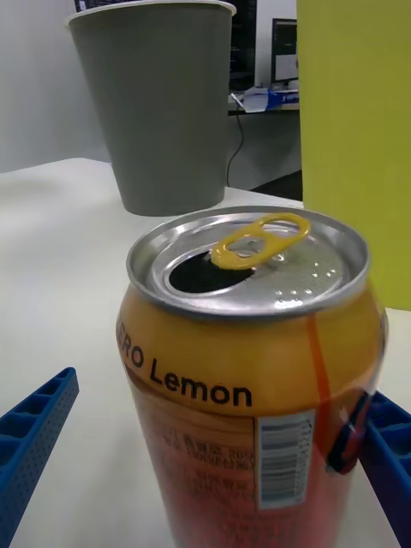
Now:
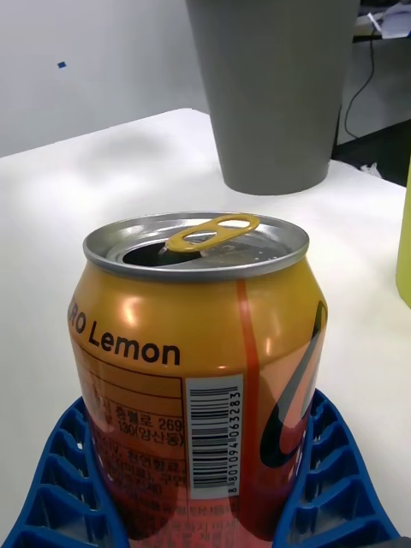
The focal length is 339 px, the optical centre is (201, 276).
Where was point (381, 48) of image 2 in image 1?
[246, 121]
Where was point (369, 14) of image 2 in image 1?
[232, 94]
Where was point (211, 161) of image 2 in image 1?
[111, 195]
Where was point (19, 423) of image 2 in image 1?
out of view
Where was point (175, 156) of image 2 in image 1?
[72, 194]
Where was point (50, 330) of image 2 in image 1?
out of view
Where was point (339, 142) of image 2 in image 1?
hidden
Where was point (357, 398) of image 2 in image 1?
hidden
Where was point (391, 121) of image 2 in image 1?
[264, 179]
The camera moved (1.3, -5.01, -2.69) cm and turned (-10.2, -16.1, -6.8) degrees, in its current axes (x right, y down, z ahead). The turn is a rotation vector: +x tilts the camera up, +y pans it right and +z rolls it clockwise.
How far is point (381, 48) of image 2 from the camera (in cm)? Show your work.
In image 1: (246, 121)
Lens distortion: too large to triangulate
Depth by eye ~ 219.6 cm
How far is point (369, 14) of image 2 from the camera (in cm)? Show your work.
In image 1: (232, 94)
Lens distortion: too large to triangulate
Depth by eye ~ 187.2 cm
